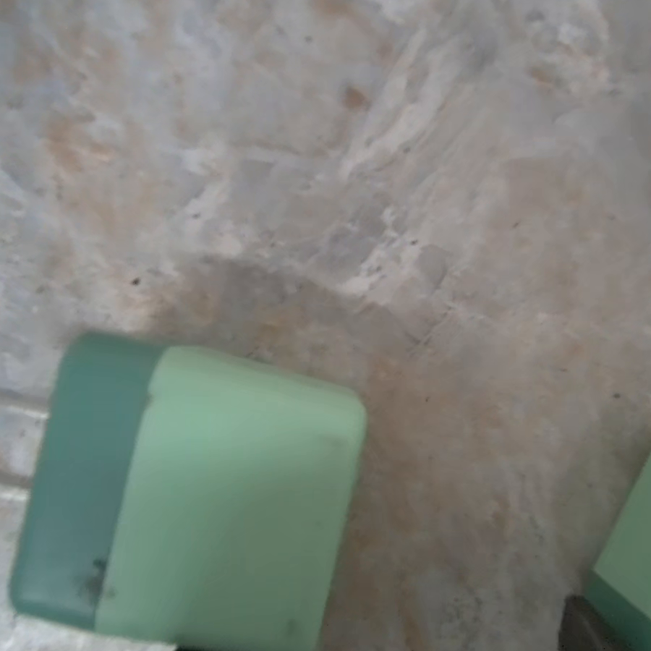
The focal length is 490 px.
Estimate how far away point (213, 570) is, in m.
0.074
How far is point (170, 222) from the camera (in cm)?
9.6
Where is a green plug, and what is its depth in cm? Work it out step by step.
Pixel: (197, 467)
Edges: (37, 464), (340, 535)
Apparent size = √((340 − 37)² + (535 − 464)²) = 311 px
Physical size ≈ 4.6 cm
Depth = focal length × physical size ÷ apparent size = 490 × 4.6 ÷ 311 = 7.2 cm
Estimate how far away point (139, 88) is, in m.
0.095
